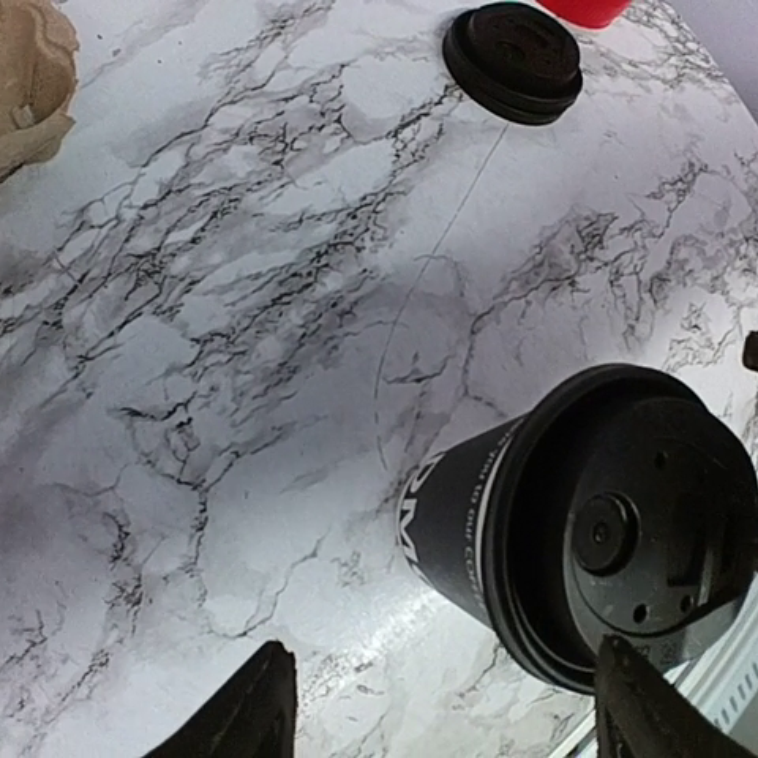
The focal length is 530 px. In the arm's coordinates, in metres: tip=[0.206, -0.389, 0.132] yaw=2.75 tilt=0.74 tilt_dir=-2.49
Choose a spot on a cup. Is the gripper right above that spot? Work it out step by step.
Cup: pixel (596, 529)
Spot straight below the gripper: (318, 576)
Offset right in the image ≈ 0.038 m
Offset up in the image ≈ 0.024 m
Image right, in the arm's axes = (cos(yaw), sin(yaw)) = (cos(2.75), sin(2.75)) = (-0.924, 0.382)
Image up, in the arm's axes = (-sin(yaw), cos(yaw)) = (-0.382, -0.924)
Move = offset right × image right + offset up × image up = 0.038 × (-0.924, 0.382) + 0.024 × (-0.382, -0.924) = (-0.044, -0.008) m
New position = tip + move = (0.206, -0.389) + (-0.044, -0.008) = (0.162, -0.397) m
Distance to move = √((-0.044)² + (-0.008)²) = 0.045 m
Lined up (within 0.02 m)? 0.045 ≥ 0.02, so no
